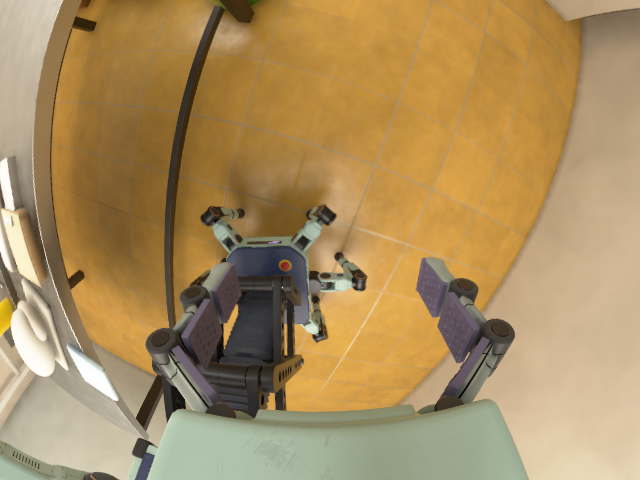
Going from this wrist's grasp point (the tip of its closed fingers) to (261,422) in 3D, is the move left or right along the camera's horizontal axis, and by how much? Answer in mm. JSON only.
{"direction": "left", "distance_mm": 18}

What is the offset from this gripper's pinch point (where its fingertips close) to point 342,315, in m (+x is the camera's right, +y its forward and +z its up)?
(0.124, 1.224, -0.412)

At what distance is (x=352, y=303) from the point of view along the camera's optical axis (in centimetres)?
132.4

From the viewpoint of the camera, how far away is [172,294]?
1081 mm

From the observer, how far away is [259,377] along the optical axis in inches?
14.71

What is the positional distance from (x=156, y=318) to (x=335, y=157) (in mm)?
1606

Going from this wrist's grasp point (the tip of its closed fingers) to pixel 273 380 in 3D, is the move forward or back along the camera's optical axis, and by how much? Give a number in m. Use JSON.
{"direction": "forward", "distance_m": 0.230}

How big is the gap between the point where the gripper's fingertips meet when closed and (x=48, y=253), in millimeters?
523

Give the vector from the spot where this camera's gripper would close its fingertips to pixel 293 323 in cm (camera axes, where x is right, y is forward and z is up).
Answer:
(-10.0, 70.7, -27.9)

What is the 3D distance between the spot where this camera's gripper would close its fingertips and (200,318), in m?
0.07

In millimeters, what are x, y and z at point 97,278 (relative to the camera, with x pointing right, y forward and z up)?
(-1702, 1318, -294)

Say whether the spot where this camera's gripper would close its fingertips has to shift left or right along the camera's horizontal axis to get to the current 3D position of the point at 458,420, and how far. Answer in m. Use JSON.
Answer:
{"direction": "right", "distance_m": 0.024}

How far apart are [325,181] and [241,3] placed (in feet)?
2.78

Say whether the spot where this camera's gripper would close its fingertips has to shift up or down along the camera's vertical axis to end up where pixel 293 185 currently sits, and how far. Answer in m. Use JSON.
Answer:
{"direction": "up", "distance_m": 0.260}

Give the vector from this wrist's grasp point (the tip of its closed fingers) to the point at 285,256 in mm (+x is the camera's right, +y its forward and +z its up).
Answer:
(-128, 730, -38)

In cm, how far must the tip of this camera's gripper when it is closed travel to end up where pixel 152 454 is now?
48.6

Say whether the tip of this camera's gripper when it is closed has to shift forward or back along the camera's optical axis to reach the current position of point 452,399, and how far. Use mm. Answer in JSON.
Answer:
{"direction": "back", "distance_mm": 94}

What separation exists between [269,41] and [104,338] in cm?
279.3

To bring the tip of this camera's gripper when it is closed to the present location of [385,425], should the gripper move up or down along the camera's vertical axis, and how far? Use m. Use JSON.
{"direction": "down", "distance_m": 0.016}

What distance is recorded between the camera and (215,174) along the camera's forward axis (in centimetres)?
103.0
